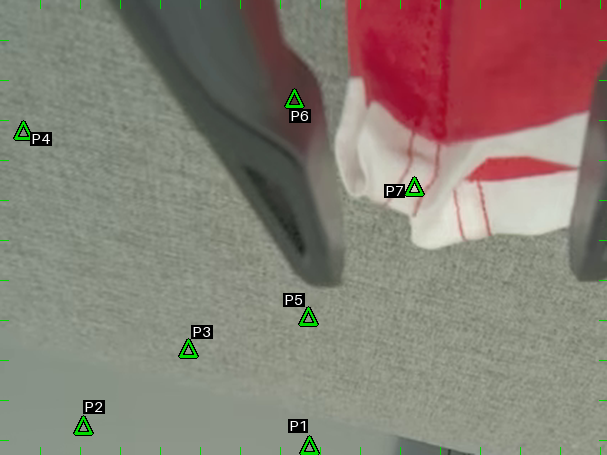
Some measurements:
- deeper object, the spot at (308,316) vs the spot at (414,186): The spot at (308,316).
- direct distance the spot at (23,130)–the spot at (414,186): 96 millimeters.
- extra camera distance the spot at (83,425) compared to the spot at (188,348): 308 millimeters.
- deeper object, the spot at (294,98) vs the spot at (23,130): The spot at (23,130).
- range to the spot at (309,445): 540 millimeters.
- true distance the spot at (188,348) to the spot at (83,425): 345 millimeters.
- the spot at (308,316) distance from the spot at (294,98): 125 millimeters.
